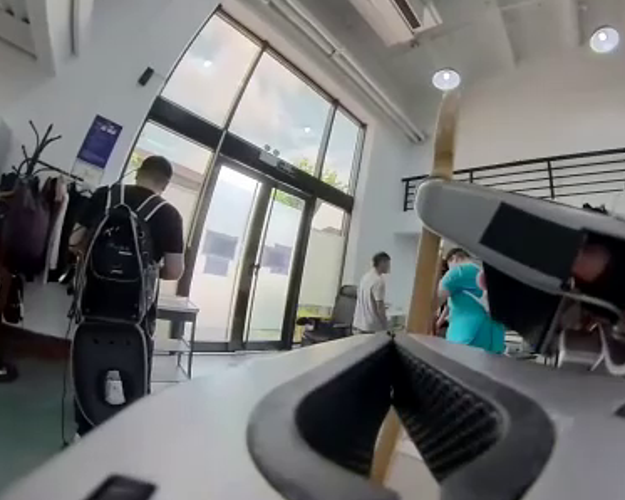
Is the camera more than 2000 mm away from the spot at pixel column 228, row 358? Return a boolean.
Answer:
True
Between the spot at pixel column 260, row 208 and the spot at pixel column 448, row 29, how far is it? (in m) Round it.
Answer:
~4.88 m
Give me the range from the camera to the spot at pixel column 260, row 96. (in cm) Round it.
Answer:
I'd say 357 cm.
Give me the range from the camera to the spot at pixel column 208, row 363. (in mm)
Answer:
The camera is 3047 mm from the spot at pixel column 208, row 363.
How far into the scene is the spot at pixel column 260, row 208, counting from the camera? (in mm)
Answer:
About 3719 mm.
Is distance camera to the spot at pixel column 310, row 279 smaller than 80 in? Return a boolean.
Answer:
False
